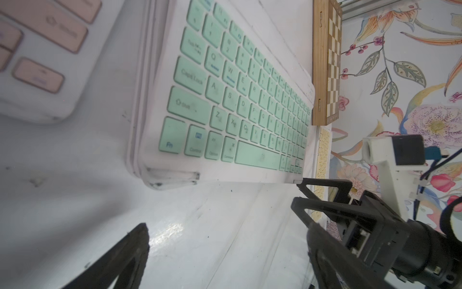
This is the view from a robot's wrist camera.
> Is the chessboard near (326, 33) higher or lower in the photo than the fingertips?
Higher
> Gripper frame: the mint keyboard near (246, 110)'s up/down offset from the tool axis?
4.6 centimeters up
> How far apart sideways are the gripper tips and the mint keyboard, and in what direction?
1.5 centimeters to the right
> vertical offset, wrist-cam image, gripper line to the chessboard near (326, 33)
12.1 centimeters up
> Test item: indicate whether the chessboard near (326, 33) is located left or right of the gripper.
Right
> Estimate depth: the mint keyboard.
14.1 centimeters
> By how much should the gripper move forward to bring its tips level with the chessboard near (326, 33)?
31.1 centimeters
